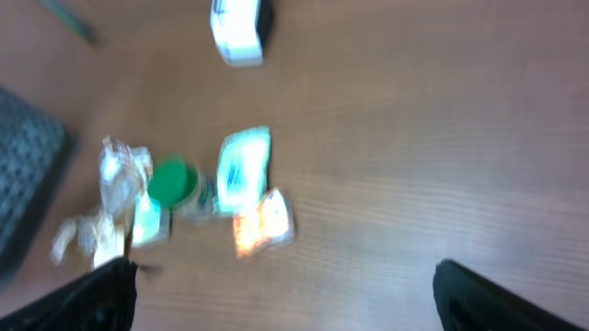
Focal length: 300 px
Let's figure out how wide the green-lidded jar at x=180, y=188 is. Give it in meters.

0.085 m

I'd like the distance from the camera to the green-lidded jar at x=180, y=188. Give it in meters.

0.370 m

